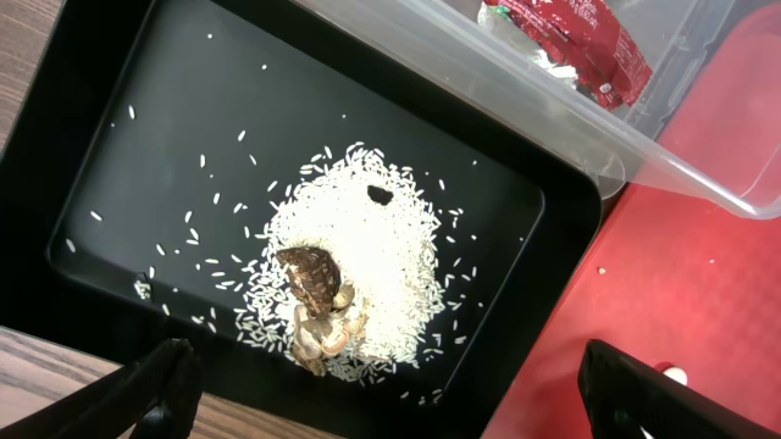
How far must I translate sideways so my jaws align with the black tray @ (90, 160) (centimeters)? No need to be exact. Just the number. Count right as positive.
-15

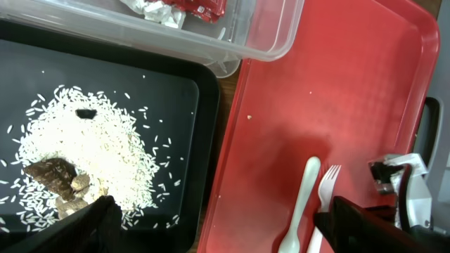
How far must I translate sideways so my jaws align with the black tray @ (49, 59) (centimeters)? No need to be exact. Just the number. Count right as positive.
-15

